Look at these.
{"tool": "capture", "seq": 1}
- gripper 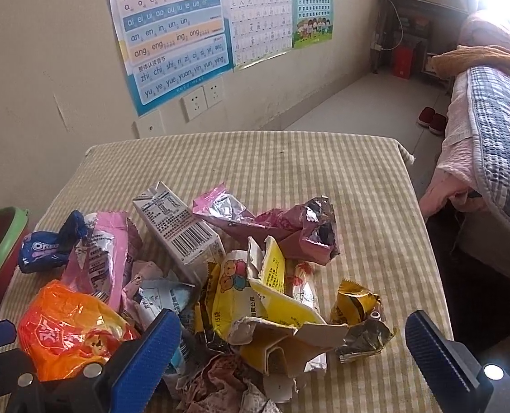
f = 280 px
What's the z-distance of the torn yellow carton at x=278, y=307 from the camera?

roughly 16.7 cm

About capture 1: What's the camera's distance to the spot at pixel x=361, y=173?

roughly 33.6 cm

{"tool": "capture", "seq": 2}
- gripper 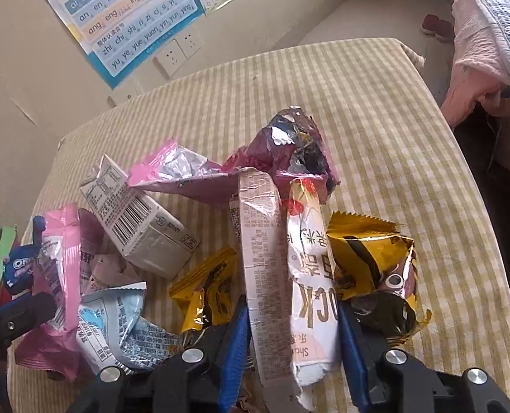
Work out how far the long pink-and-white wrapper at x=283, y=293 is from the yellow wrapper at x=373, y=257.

roughly 3.9 cm

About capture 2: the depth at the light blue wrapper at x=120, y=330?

roughly 13.8 cm

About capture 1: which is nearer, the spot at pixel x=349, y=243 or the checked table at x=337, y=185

the spot at pixel x=349, y=243

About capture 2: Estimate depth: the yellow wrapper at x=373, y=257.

roughly 10.2 cm

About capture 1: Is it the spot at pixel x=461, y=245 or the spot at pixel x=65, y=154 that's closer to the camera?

the spot at pixel x=461, y=245

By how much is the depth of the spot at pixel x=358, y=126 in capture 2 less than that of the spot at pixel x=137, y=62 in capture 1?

41.8 cm

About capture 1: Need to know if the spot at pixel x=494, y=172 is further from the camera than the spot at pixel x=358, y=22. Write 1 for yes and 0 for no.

0

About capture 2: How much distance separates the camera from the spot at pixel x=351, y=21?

roughly 122.2 cm

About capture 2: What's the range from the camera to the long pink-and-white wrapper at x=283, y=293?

roughly 10.2 cm

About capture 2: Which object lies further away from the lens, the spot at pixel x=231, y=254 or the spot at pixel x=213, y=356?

the spot at pixel x=231, y=254

